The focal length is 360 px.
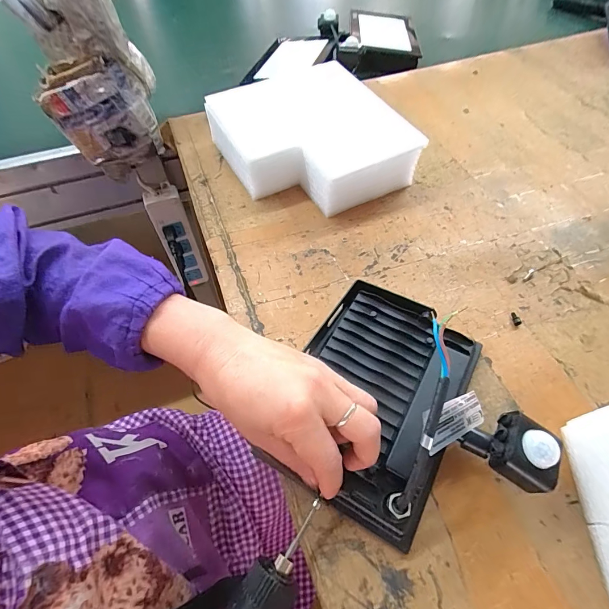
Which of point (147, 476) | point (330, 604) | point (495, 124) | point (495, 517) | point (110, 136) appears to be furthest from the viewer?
point (495, 124)

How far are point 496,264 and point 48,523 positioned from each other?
1.541 ft

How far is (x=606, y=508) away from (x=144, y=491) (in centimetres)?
37.7

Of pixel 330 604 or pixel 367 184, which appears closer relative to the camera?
pixel 330 604

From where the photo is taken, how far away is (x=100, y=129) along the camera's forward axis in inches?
18.89

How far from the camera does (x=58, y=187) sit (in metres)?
0.576

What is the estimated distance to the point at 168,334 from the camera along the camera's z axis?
0.244m

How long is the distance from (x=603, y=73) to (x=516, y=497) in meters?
0.740

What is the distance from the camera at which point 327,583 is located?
23.9cm

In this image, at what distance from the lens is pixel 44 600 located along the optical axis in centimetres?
23.2

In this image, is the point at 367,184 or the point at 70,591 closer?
the point at 70,591

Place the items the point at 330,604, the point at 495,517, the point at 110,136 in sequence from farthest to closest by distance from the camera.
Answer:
1. the point at 110,136
2. the point at 495,517
3. the point at 330,604

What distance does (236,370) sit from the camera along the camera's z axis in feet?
0.746

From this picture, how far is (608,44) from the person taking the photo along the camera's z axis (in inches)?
26.13

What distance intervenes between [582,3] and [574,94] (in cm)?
51.1

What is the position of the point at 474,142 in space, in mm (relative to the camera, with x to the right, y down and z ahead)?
(245, -234, 516)

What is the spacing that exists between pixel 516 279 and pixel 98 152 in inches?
21.88

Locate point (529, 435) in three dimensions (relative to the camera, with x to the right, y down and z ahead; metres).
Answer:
(0.148, 0.086, 0.235)

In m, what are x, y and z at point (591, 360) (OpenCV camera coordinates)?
(0.262, 0.051, 0.327)

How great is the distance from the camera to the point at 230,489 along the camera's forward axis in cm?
41.6

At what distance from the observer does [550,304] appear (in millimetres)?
361

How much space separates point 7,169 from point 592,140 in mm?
862

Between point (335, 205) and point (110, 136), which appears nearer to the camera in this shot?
point (335, 205)
